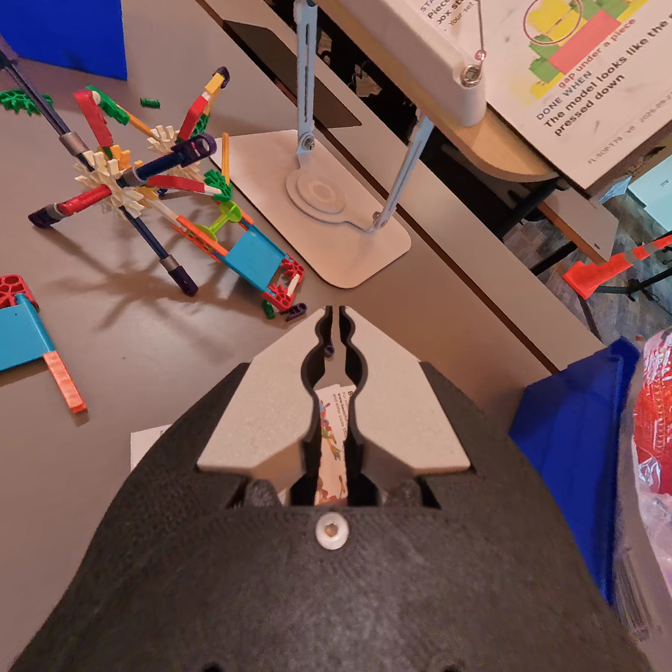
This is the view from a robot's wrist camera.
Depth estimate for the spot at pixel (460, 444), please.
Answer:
0.069 m.
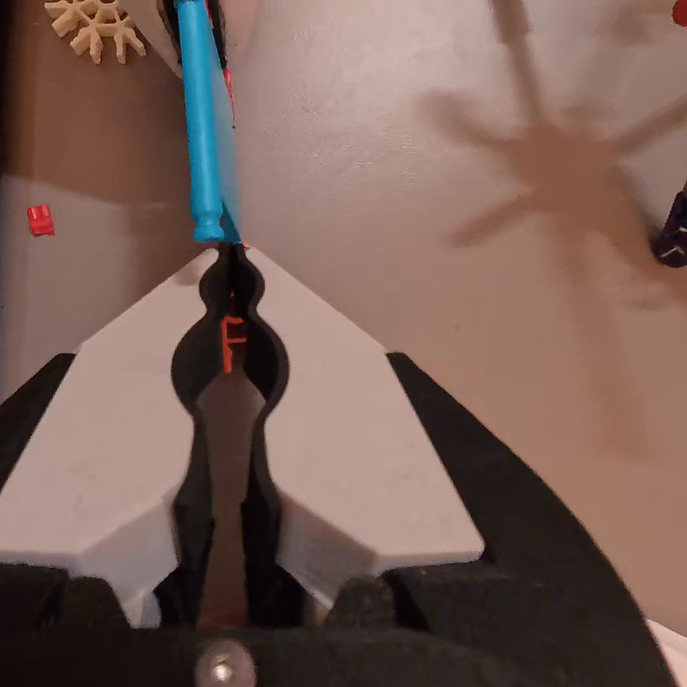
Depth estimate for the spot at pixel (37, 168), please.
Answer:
0.144 m.
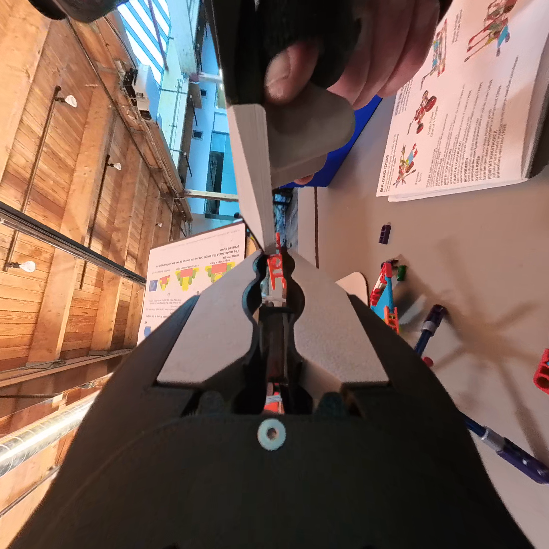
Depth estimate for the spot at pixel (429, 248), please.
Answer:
0.221 m.
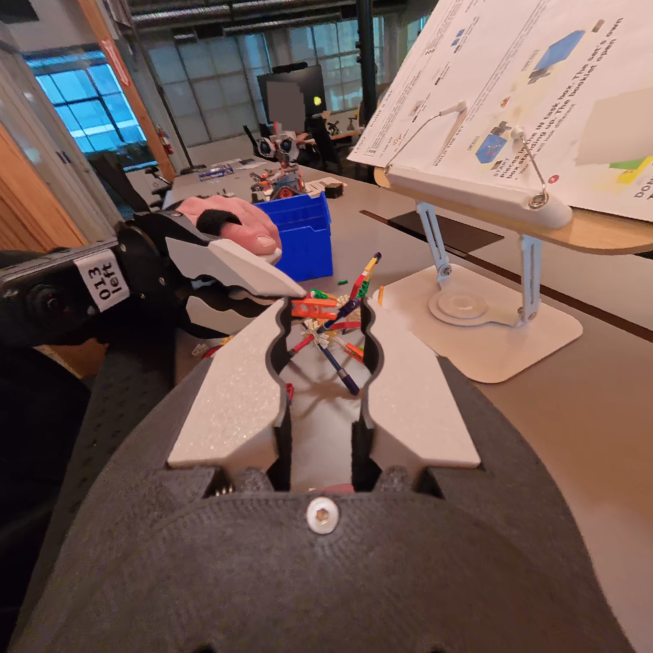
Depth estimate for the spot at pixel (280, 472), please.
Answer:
0.246 m.
